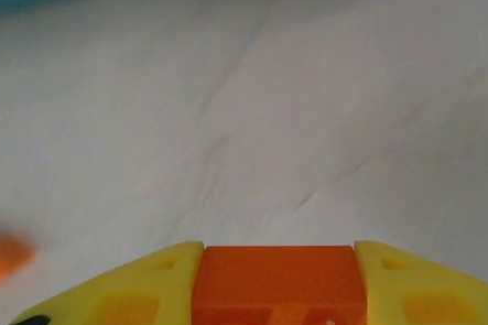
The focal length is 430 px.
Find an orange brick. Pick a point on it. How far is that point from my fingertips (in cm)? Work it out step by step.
Where the fingertips would meet: at (279, 267), depth ~ 9.3 cm
Orange brick: at (271, 306), depth ~ 6.6 cm
Forward = object depth - fingertip depth = 6.6 - 9.3 = -2.7 cm
Right of the fingertips ~ -0.1 cm
Down from the fingertips ~ -0.4 cm
Total distance = sqrt(forward**2 + right**2 + down**2) = sqrt((-2.7)**2 + (-0.1)**2 + (-0.4)**2) = 2.7 cm
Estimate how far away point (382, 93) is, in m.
0.244
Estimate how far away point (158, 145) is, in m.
0.221
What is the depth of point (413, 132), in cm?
24.5
